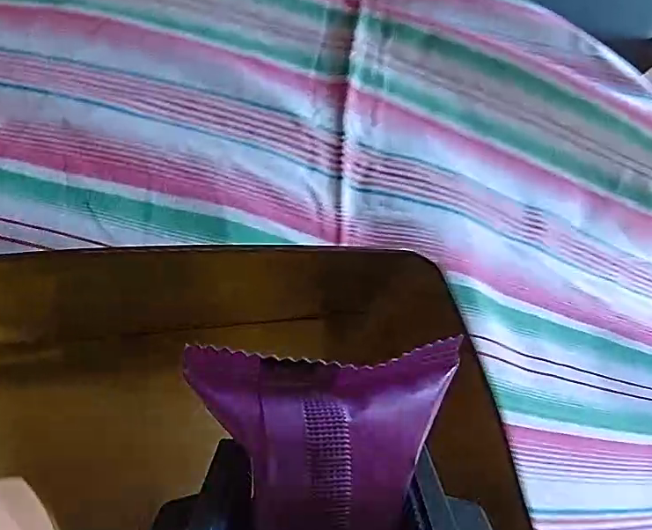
Find the real distance, not the image one, between the spot at pixel 286,437 and the spot at pixel 170,312.
a: 148 mm b: 93 mm c: 233 mm d: 59 mm
Answer: b
What's the 3D distance the spot at pixel 533,459 to the spot at pixel 194,227?
a: 43 mm b: 21 mm c: 178 mm d: 87 mm
Answer: c
Is the spot at pixel 69,306 nearer than 380 mm to the camera or not?
a: No b: Yes
Answer: b
